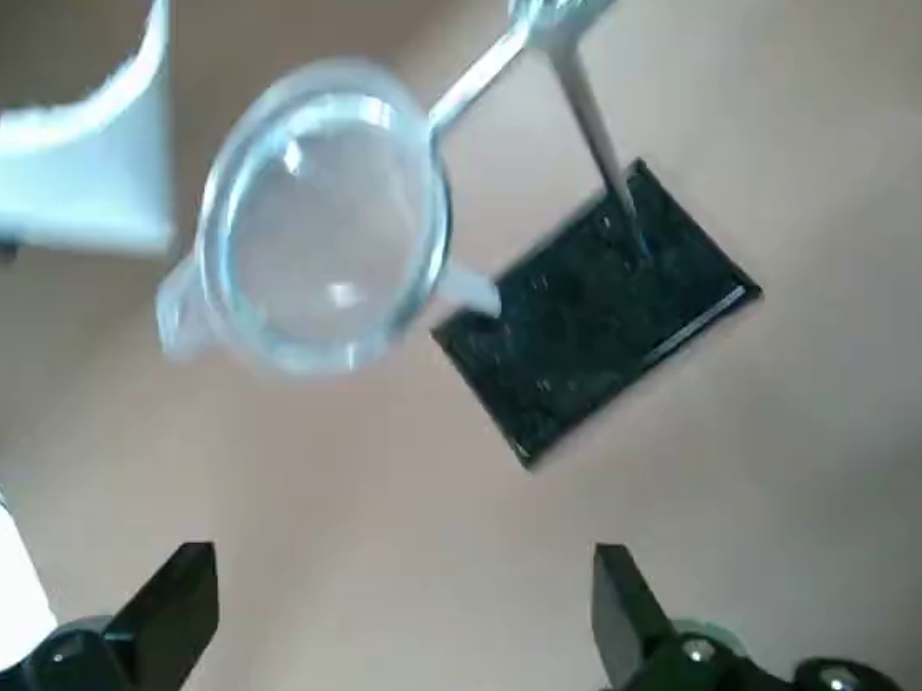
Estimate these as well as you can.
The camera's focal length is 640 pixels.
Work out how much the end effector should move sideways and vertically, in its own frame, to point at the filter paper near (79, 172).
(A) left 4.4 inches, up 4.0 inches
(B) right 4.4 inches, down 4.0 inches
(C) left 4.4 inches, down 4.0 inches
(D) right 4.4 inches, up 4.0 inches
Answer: (A)
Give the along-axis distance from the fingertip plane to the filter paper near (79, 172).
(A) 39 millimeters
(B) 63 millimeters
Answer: (B)
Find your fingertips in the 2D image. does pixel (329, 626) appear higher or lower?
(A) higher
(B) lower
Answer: (B)
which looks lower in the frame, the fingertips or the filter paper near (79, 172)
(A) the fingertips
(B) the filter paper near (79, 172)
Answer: (A)
